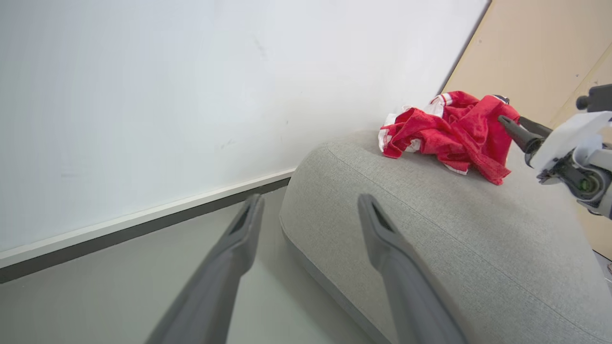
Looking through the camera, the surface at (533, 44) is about 116.4 cm away.
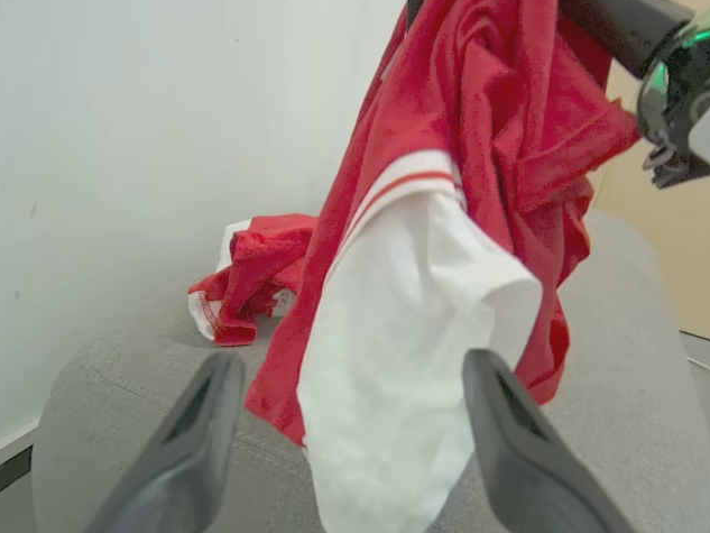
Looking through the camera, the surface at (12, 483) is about 67.8 cm away.
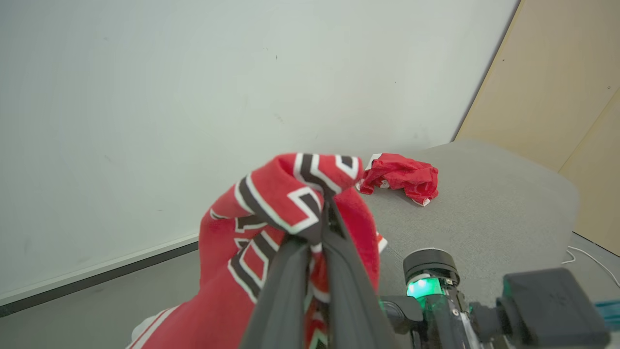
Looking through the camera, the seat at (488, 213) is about 57.5 cm away.
